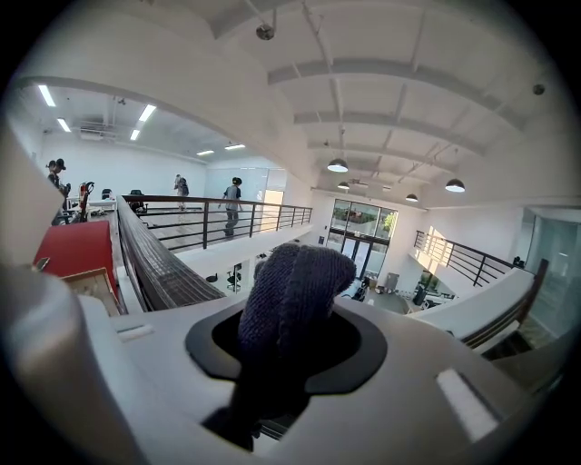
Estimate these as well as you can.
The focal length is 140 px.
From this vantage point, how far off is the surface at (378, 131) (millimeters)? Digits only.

2899

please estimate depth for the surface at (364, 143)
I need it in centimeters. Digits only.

369.3

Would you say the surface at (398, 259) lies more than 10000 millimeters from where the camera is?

No

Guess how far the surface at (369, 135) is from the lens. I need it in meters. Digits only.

3.223

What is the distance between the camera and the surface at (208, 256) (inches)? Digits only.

79.8

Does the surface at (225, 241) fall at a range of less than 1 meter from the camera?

No

